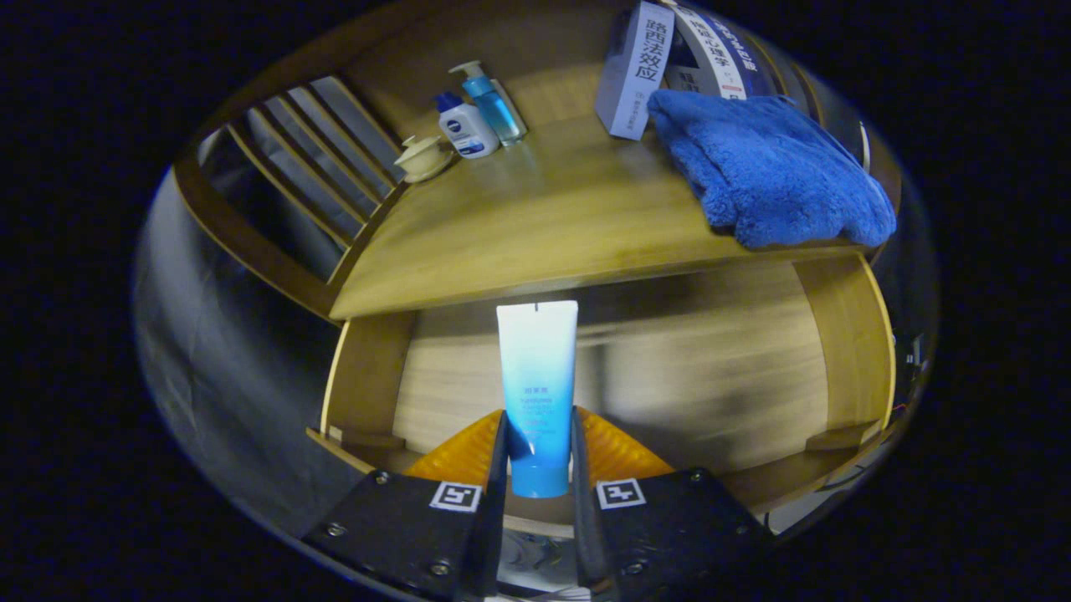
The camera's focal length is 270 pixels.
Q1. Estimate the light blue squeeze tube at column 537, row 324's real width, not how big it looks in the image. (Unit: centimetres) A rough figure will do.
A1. 3 cm

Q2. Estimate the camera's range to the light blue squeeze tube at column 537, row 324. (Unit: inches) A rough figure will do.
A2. 5 in

